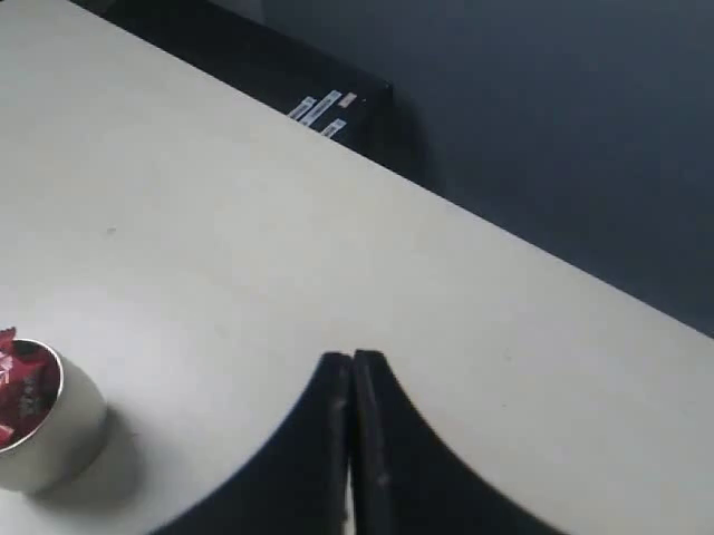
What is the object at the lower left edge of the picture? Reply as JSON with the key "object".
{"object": "cup"}
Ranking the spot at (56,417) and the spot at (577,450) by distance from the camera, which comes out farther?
The spot at (577,450).
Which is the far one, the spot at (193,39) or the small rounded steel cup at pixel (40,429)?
The spot at (193,39).
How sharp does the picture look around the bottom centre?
Blurry and out of focus
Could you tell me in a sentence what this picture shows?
A pale tabletop with a light-coloured cup of shiny red items at the left, dark gripper fingers at the bottom, and a dark area beyond the table.
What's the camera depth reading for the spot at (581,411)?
362 mm.
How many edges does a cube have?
A cube has 12 edges.
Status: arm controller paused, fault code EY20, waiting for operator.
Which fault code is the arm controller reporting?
The fault code is EY20.
